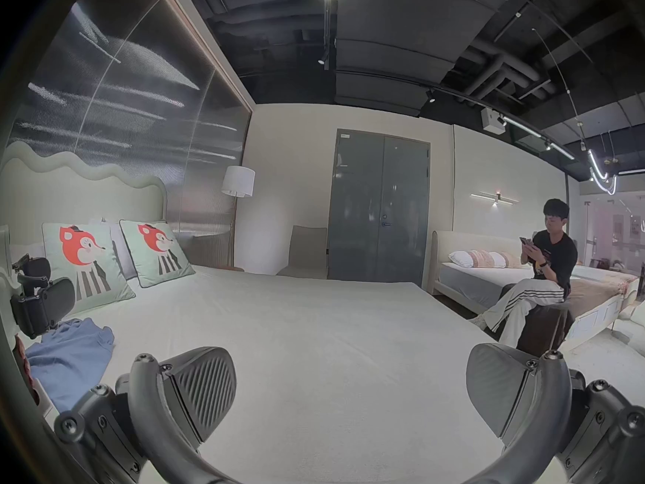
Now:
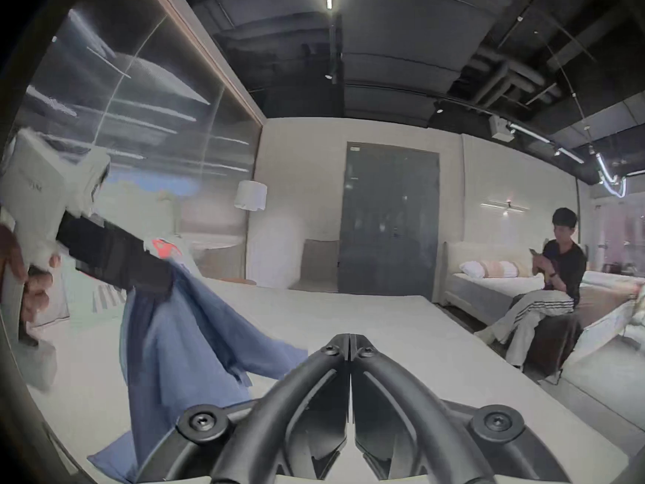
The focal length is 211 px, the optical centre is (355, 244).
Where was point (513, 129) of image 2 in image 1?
[504, 122]
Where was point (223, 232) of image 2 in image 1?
[210, 220]
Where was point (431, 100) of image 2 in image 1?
[424, 89]
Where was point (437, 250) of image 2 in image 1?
[427, 239]
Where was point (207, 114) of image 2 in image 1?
[196, 100]
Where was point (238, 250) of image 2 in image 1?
[225, 237]
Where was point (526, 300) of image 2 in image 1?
[516, 289]
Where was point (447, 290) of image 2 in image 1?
[436, 279]
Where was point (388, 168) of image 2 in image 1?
[378, 156]
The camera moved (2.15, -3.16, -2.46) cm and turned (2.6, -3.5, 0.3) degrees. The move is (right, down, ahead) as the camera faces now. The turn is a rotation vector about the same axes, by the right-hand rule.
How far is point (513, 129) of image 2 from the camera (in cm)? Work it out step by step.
Match in image 1: (504, 122)
Lens distortion: too large to triangulate
Depth ~ 215.0 cm
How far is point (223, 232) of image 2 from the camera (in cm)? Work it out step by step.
Match in image 1: (210, 220)
Lens distortion: too large to triangulate
Depth ~ 224.1 cm
